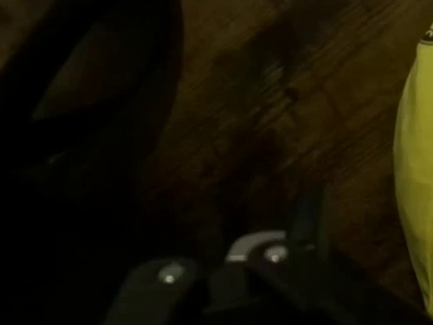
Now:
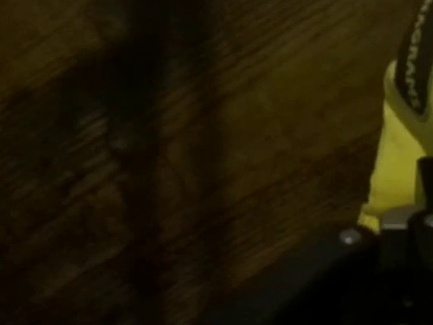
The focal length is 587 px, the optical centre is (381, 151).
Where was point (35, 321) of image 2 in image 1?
[236, 218]
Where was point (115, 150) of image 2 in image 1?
[289, 88]
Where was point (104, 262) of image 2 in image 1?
[283, 170]
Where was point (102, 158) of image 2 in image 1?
[279, 95]
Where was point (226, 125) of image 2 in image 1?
[364, 64]
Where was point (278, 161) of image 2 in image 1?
[400, 86]
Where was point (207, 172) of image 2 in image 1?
[352, 99]
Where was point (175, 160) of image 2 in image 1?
[330, 92]
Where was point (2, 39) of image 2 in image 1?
[211, 18]
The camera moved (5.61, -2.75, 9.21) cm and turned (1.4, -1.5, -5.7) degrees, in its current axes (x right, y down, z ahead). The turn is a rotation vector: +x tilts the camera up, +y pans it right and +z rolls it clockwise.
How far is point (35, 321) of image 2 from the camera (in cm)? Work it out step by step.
In image 1: (236, 218)
Lens distortion: small
With the camera's turn undone = (236, 218) rotated by (-1.4, 1.5, 5.7) degrees = (245, 218)
Shift in x = 245 - 35 = 210 px
Pixels from centre = 245 - 381 = -136 px
Depth = (focal length * move right - pixels from centre * move ahead) / shift = (587 * 5.61 - (-136) * 9.21) / 210 = (3293.07 - (-1252.56)) / 210 = 4545.63 / 210 = 21.6 cm
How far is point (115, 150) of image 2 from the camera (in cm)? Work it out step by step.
In image 1: (289, 88)
Lens distortion: small
With the camera's turn undone = (289, 88) rotated by (-1.4, 1.5, 5.7) degrees = (311, 95)
Shift in x = 311 - 115 = 196 px
Pixels from centre = 311 - 381 = -70 px
Depth = (focal length * move right - pixels from centre * move ahead) / shift = (587 * 5.61 - (-70) * 9.21) / 196 = (3293.07 - (-644.7)) / 196 = 3937.77 / 196 = 20.1 cm
